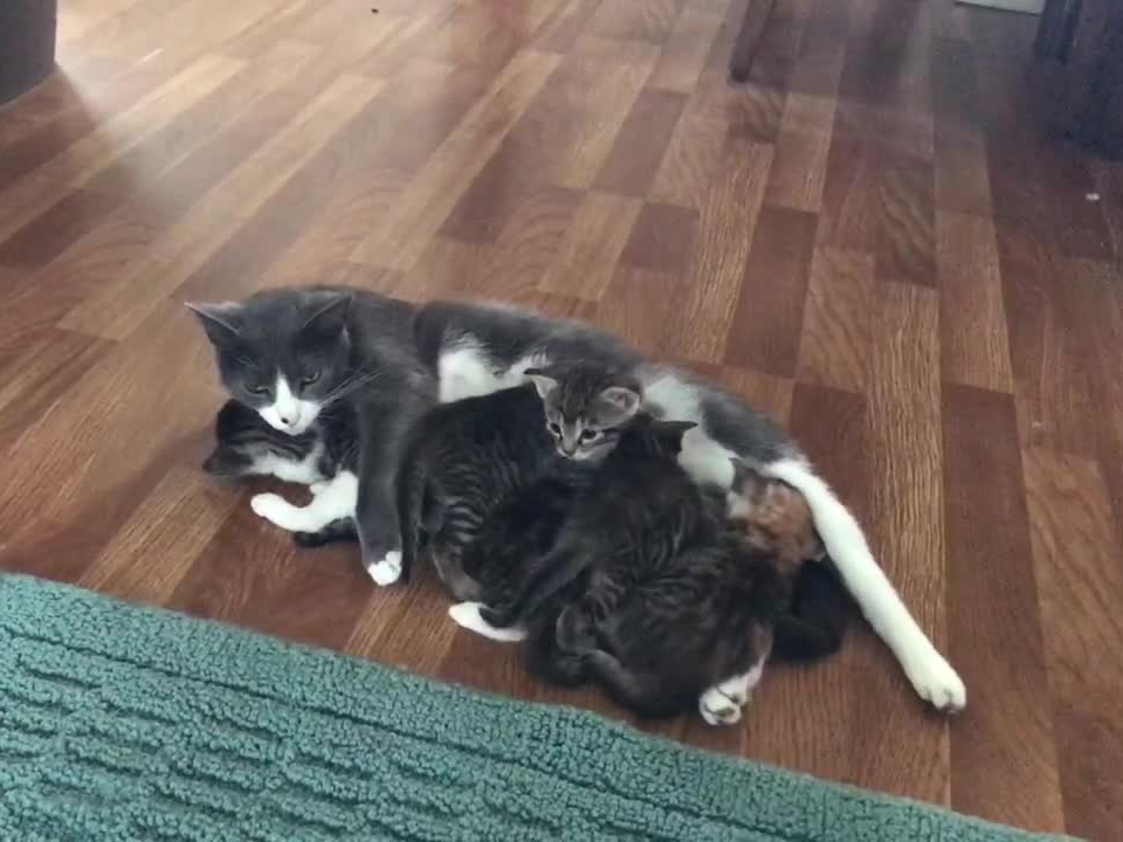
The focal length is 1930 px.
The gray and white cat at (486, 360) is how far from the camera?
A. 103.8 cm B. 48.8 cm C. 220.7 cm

A

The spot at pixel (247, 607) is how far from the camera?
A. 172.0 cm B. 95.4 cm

B

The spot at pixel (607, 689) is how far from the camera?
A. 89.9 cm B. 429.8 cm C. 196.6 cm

A

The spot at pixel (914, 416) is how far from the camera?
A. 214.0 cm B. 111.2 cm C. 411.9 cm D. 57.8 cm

B

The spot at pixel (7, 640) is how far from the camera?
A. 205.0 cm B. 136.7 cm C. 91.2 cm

C

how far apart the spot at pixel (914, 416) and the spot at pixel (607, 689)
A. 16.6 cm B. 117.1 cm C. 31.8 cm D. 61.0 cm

C

